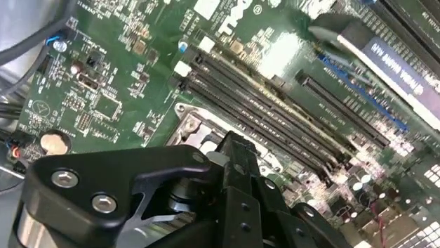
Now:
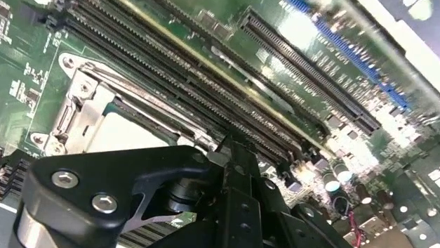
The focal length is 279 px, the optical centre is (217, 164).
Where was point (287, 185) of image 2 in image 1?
[327, 187]
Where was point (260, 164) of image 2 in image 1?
[305, 173]
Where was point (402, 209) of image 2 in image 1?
[407, 201]
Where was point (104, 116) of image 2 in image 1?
[202, 144]
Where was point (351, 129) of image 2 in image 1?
[368, 145]
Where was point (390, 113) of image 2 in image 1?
[394, 133]
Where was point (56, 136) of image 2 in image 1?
hidden
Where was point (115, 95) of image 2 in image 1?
[211, 130]
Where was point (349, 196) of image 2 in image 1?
[368, 194]
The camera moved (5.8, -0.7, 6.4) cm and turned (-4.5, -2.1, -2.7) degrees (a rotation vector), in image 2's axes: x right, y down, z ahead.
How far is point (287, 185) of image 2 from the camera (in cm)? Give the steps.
In image 1: (327, 187)
Lens distortion: small
Without the rotation = (327, 187) rotated by (4.5, 2.1, 2.7) degrees = (338, 171)
Disparity in x = 338 - 287 = 51 px
Pixels from centre = 338 - 217 = 121 px
Depth = (focal length * move right - pixels from centre * move ahead) / disparity = (279 * 5.8 - 121 * 6.4) / 51 = (1618.2 - 774.4) / 51 = 843.8 / 51 = 16.5 cm
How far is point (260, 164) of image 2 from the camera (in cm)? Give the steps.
In image 1: (305, 173)
Lens distortion: small
Without the rotation = (305, 173) rotated by (4.5, 2.1, 2.7) degrees = (316, 155)
Disparity in x = 316 - 260 = 56 px
Pixels from centre = 316 - 217 = 99 px
Depth = (focal length * move right - pixels from centre * move ahead) / disparity = (279 * 5.8 - 99 * 6.4) / 56 = (1618.2 - 633.6) / 56 = 984.6 / 56 = 17.6 cm
